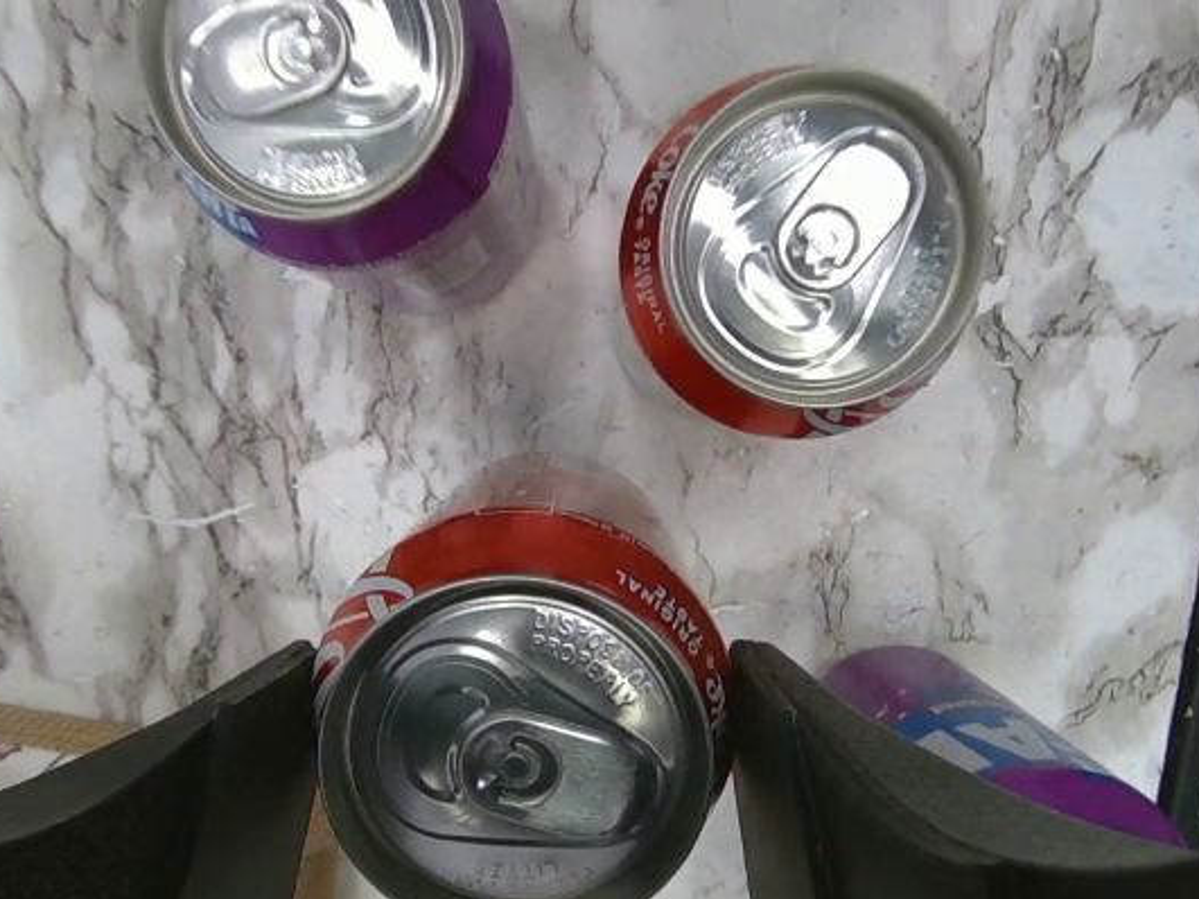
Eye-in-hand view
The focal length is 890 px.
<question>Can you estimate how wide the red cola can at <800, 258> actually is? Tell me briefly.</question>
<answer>My estimate is 61 mm.</answer>
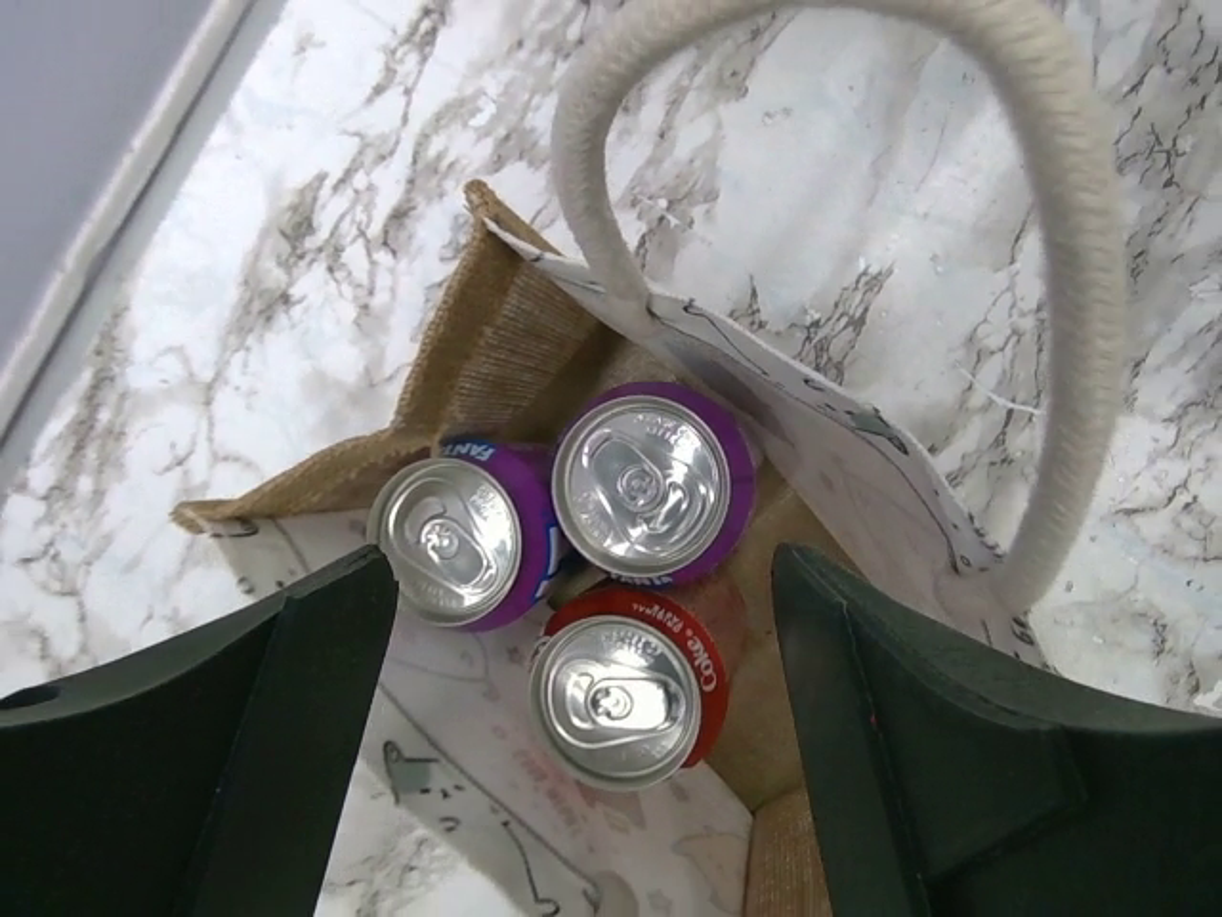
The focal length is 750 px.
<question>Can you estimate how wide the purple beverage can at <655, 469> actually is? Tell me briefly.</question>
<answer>My estimate is 61 mm.</answer>
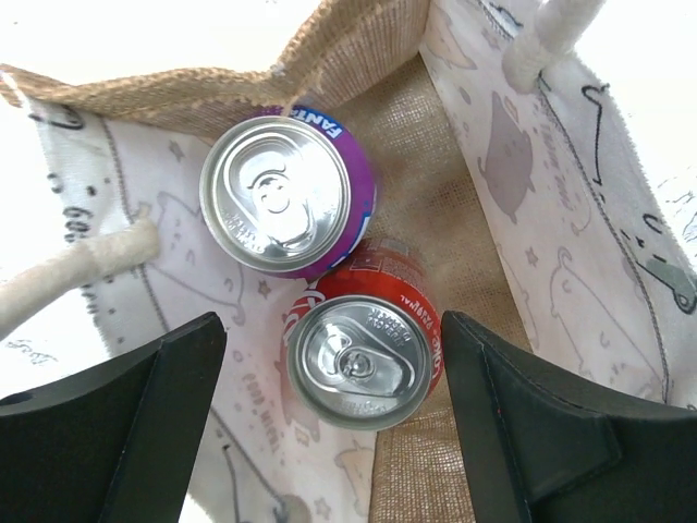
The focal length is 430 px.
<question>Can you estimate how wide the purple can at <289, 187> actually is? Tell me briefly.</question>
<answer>My estimate is 59 mm.</answer>
